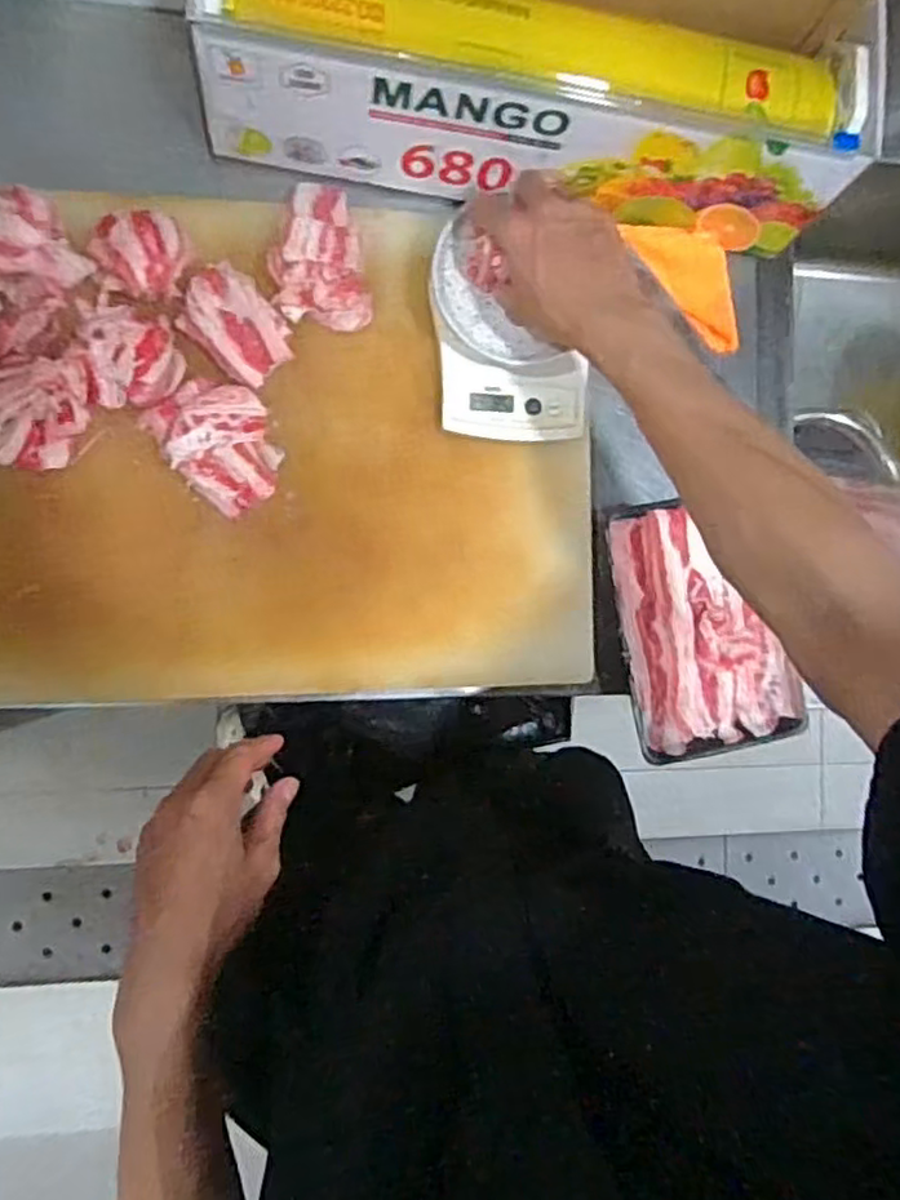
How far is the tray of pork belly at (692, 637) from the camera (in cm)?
70.4
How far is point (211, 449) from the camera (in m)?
0.61
